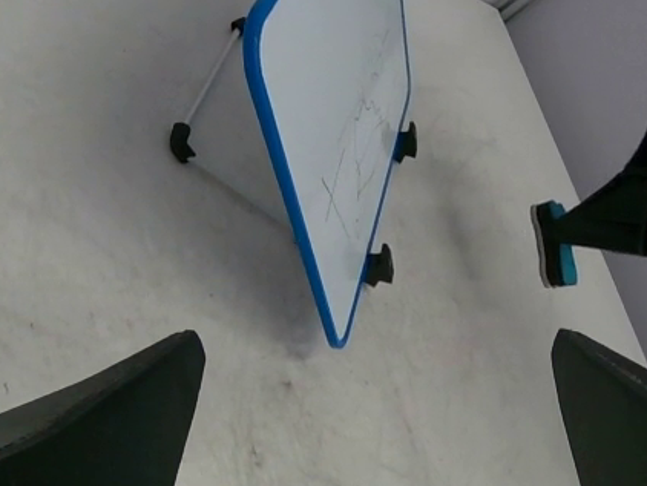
(1) checking depth order, the spot at pixel [267, 88] or the spot at pixel [486, 223] nearer the camera?
Solution: From the camera's viewpoint, the closer of the spot at pixel [267, 88] and the spot at pixel [486, 223] is the spot at pixel [267, 88].
(2) Work out how far the spot at pixel [221, 109] is from the camera's viewpoint.
Solution: The spot at pixel [221, 109] appears at a camera distance of 42.3 cm.
(3) At what distance from the camera does the spot at pixel [132, 377] appear?
Solution: The spot at pixel [132, 377] appears at a camera distance of 11.3 cm.
(4) Which one is farther, camera-wise: the spot at pixel [304, 466] or the spot at pixel [474, 213]?
Solution: Looking at the spot at pixel [304, 466] and the spot at pixel [474, 213], the one further back is the spot at pixel [474, 213].
